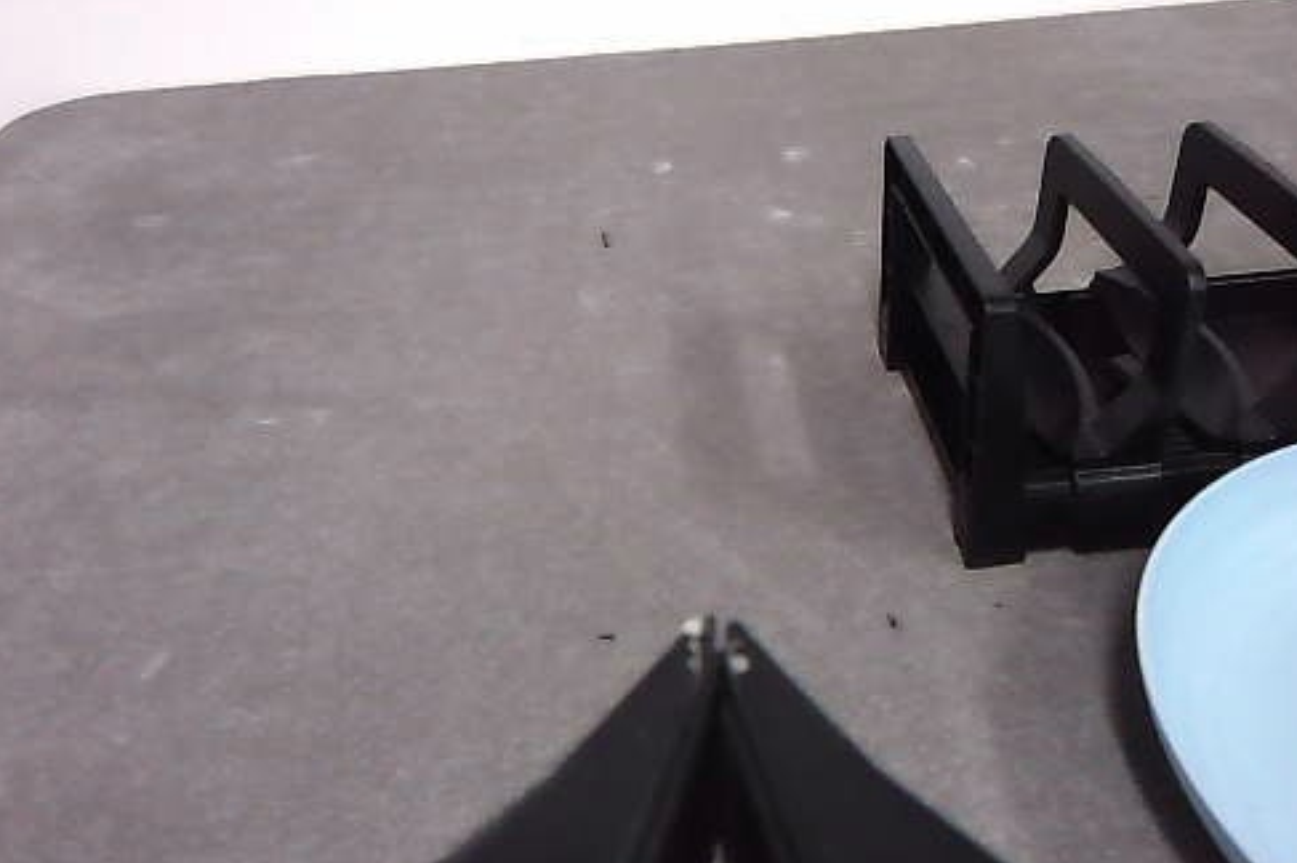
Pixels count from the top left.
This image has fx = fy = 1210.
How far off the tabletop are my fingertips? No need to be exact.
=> 12 centimeters.
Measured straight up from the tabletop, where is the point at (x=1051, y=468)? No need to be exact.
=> 2 centimeters.
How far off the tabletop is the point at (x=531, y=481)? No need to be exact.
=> 0 centimeters.
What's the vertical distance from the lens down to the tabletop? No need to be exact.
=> 21 centimeters.
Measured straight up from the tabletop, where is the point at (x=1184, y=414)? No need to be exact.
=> 3 centimeters.
